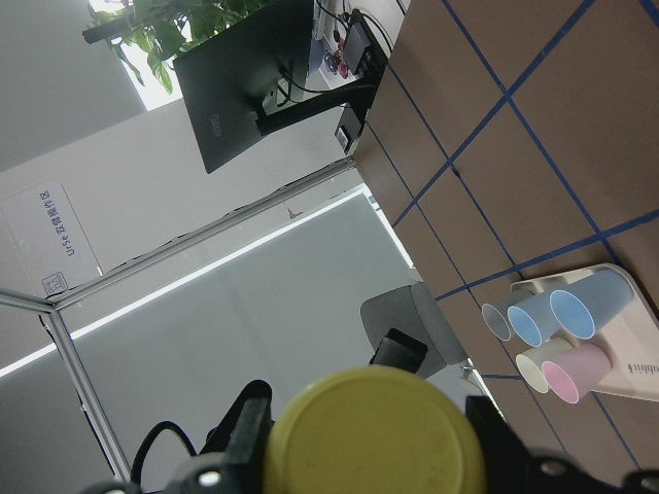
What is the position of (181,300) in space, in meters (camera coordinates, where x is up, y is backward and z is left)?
(-0.275, -2.486, 0.778)

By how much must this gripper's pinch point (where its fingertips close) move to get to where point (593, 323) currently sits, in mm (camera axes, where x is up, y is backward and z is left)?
(-44, -473, -335)

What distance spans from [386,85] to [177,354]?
1.89 meters

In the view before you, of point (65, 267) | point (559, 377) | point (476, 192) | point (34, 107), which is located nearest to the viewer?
point (559, 377)

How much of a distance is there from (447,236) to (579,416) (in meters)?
0.45

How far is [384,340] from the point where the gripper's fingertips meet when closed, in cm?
10.7

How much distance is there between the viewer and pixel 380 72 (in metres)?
1.13

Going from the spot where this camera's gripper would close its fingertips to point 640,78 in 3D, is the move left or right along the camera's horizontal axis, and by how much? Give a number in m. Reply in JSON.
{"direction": "right", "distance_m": 0.315}

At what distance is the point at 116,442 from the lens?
1178 mm

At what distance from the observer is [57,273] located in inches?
93.98

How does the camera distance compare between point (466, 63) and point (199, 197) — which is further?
point (199, 197)

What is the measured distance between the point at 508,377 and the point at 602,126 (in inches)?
29.38

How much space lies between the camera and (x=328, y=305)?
260.6cm

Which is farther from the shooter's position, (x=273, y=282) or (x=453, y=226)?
(x=273, y=282)

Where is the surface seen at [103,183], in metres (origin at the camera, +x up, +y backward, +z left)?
(0.336, -2.530, 1.206)

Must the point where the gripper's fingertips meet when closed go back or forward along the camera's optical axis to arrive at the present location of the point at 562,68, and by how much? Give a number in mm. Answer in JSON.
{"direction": "forward", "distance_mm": 428}

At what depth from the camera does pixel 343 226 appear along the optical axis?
2.71 m

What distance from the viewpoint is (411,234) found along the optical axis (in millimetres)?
1281

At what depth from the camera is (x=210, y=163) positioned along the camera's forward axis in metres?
1.27

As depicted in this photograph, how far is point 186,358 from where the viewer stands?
2.43 m

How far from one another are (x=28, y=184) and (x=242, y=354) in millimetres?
1411

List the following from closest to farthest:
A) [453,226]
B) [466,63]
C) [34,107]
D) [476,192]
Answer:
[466,63] → [476,192] → [453,226] → [34,107]

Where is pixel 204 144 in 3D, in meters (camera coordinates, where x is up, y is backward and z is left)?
(0.248, -1.159, 0.308)

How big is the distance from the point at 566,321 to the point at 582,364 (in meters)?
0.12

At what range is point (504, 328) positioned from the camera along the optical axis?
925mm

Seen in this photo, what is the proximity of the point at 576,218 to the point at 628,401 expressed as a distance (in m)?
0.33

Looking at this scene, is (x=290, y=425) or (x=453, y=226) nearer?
(x=290, y=425)
